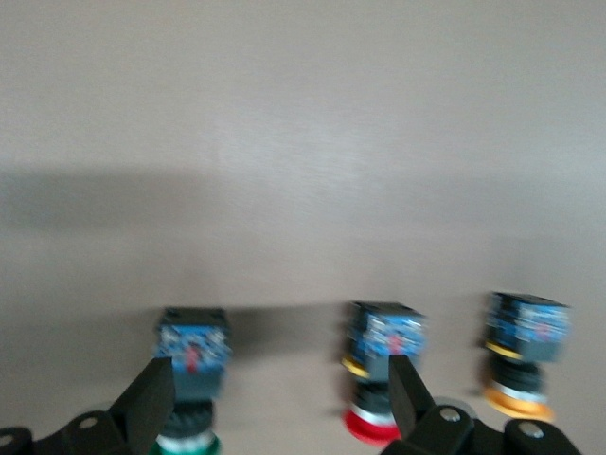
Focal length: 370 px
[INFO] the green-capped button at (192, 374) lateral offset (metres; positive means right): -0.043
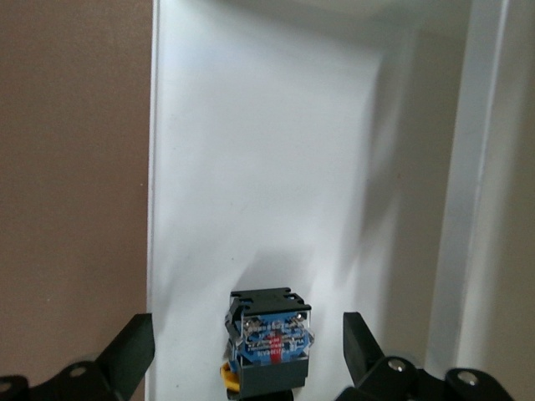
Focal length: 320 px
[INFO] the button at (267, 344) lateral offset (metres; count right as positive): 0.010
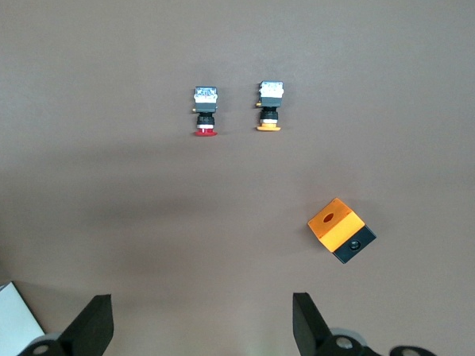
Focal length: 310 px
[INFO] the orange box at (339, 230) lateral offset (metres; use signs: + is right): 0.203
